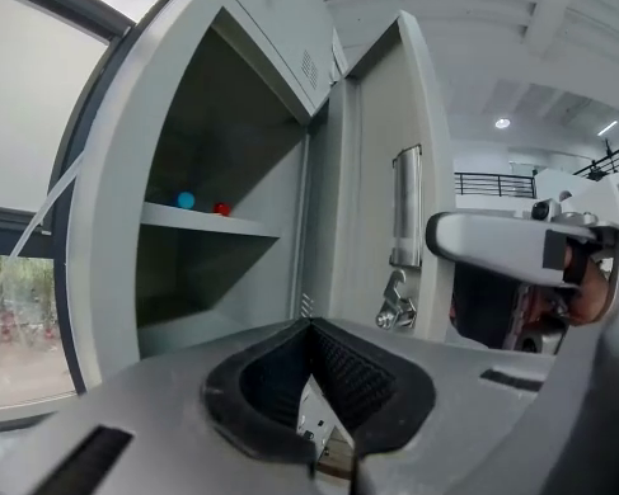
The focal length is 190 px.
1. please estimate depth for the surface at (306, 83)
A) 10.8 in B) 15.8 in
A
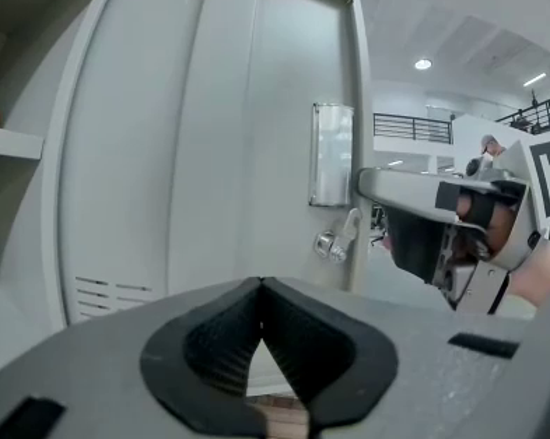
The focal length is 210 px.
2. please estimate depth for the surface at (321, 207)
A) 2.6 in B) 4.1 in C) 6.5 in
C
